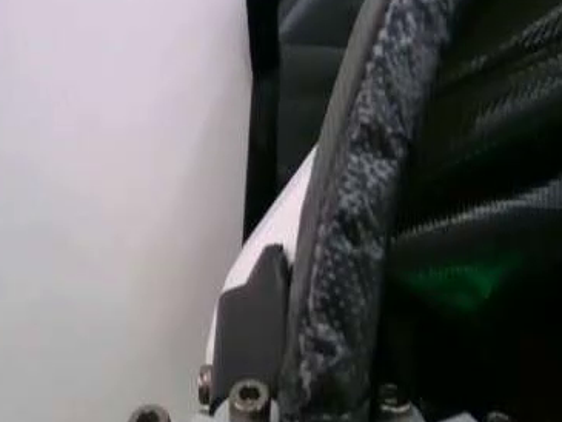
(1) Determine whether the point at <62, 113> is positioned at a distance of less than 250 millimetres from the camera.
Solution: No
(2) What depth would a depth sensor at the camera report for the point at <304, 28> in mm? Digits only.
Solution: 345
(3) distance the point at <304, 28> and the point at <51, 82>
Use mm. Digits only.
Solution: 174
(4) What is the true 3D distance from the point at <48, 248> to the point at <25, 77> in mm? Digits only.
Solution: 92
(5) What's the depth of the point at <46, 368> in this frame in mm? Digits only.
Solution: 375
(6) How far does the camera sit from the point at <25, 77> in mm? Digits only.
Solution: 335
